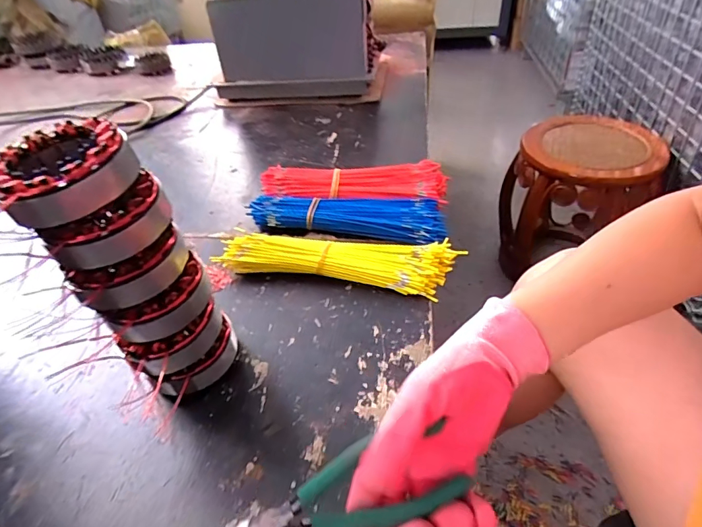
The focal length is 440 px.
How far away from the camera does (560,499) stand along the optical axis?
32.29 inches

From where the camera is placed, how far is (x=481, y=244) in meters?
1.347

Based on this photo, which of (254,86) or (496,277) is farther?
(496,277)

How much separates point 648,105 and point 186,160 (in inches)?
42.54

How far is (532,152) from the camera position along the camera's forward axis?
1.002 metres

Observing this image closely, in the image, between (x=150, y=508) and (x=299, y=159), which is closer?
(x=150, y=508)

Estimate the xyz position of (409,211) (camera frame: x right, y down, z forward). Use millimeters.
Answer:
(74, -65, 553)

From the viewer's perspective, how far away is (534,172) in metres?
1.038

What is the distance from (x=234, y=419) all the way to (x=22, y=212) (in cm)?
22.8

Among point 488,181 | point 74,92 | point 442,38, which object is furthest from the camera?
point 442,38

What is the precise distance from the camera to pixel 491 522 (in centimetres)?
24.5

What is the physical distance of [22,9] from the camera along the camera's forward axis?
1.529m

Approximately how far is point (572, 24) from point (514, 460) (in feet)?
5.359

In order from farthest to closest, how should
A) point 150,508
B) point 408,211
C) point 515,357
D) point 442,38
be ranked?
point 442,38 → point 408,211 → point 150,508 → point 515,357

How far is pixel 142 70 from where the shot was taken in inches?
43.42

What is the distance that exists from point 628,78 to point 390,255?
42.51 inches

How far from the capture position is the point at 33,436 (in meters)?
0.393

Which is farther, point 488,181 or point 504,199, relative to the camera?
point 488,181

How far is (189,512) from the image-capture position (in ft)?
1.088

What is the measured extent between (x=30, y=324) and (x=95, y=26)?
1902mm

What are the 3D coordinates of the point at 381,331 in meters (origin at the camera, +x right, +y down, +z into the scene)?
(0.030, 0.068, 0.441)

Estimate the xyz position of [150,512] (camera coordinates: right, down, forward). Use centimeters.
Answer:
(-15.3, 19.0, 33.5)

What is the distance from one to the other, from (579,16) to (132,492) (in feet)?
6.535
